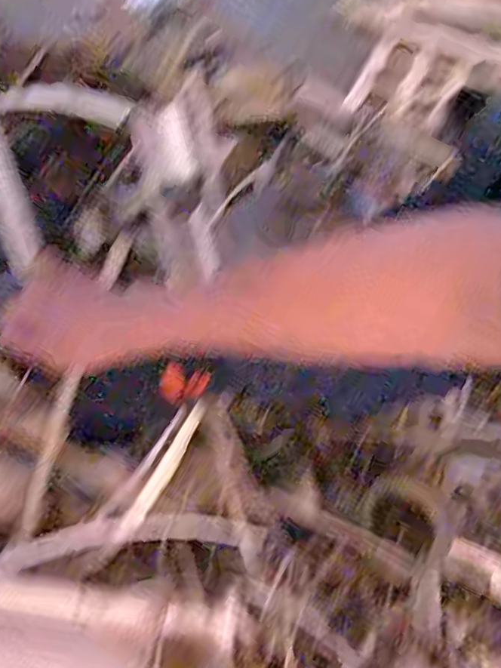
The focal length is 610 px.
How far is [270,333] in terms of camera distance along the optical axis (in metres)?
0.643

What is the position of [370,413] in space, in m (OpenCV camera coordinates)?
(0.111, 0.074, 0.561)

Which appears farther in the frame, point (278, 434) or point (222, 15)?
point (222, 15)

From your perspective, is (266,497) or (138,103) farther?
(138,103)

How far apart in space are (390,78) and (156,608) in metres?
0.690

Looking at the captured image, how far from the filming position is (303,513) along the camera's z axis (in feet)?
1.670

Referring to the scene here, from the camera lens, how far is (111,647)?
445 mm

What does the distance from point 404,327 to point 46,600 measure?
1.508ft

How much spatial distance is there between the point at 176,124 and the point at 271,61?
1.509 ft

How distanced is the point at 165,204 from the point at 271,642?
0.440m

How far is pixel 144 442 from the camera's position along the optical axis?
53.8cm

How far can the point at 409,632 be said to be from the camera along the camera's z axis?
1.582ft

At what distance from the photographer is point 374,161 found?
0.719m

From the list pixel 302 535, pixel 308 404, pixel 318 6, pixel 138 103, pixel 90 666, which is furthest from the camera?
pixel 318 6

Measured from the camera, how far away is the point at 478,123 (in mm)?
712

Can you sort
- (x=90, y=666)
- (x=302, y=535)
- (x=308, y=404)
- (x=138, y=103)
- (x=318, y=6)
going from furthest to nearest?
(x=318, y=6), (x=138, y=103), (x=308, y=404), (x=302, y=535), (x=90, y=666)

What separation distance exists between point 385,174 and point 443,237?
10.0cm

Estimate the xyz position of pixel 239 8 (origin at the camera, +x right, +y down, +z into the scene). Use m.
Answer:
(-0.019, -0.543, 1.040)

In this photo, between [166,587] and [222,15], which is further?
[222,15]

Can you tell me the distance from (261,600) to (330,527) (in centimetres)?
8.4

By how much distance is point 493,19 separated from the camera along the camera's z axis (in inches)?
32.68

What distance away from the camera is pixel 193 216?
2.189 feet

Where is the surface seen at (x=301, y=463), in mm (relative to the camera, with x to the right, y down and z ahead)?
(45, 115, 531)
